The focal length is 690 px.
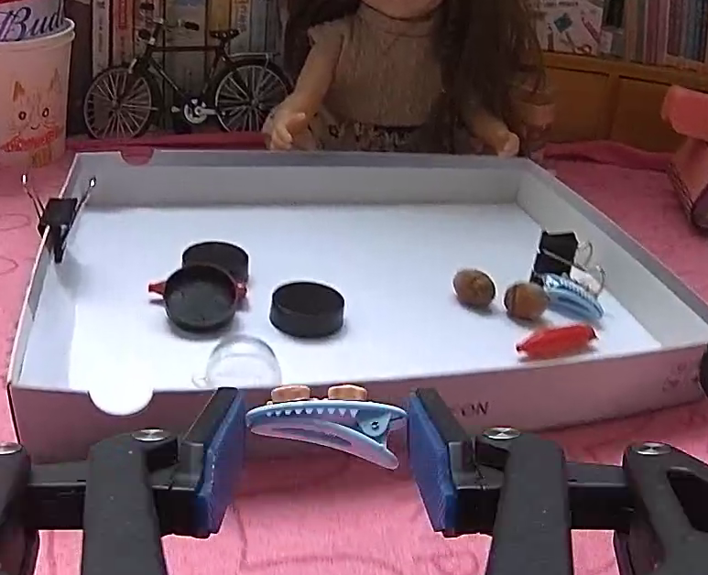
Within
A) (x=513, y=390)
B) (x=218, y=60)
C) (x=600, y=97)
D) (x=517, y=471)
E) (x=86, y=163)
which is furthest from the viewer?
(x=600, y=97)

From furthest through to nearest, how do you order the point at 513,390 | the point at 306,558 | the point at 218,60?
the point at 218,60 > the point at 513,390 > the point at 306,558

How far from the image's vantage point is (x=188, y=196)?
41.1cm

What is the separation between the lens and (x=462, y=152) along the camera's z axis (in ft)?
1.629

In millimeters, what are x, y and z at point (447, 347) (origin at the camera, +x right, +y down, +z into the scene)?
(43, 28, 313)

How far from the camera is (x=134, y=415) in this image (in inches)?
8.23

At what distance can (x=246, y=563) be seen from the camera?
0.196m

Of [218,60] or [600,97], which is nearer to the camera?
[218,60]

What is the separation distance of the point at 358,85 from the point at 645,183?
27.5 cm

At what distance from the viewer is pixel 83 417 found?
20.6 centimetres

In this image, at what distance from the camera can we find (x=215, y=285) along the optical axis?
12.14 inches

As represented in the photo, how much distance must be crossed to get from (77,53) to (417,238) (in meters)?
0.320

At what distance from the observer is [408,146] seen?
49.8 centimetres

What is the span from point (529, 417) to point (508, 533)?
7.51 inches

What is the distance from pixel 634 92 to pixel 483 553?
0.529 metres

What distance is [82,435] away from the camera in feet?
0.691

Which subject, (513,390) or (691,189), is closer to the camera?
(513,390)

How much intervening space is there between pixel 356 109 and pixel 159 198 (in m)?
0.165

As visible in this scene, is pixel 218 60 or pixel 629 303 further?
pixel 218 60

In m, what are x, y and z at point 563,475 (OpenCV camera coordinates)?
(0.030, 0.027, 0.091)

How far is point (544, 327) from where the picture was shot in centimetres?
33.7

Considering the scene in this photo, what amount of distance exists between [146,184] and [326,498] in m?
0.252

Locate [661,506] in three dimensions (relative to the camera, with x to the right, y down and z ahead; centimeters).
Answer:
(4.0, 2.9, 8.0)
